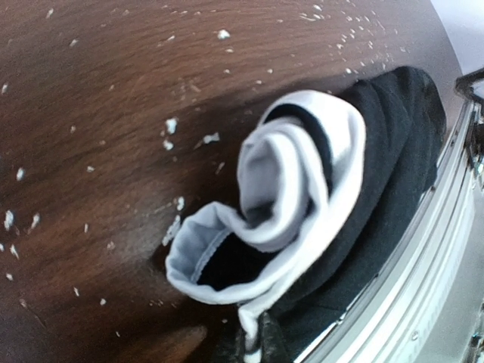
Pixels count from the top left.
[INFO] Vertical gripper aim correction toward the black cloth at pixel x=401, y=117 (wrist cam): Up.
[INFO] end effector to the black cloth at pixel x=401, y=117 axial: 6.2 centimeters.
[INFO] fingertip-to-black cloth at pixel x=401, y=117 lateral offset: Right: 8.1 centimeters.
